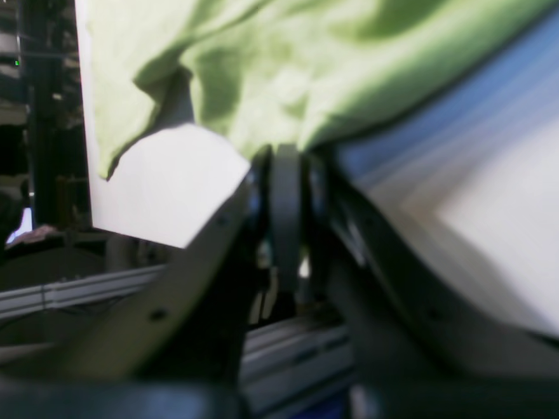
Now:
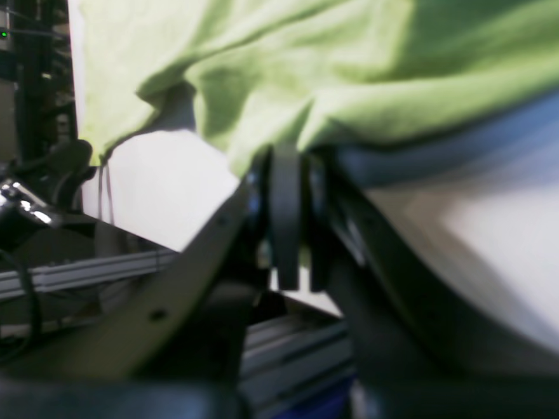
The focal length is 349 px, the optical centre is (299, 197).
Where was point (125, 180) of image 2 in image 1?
[132, 187]
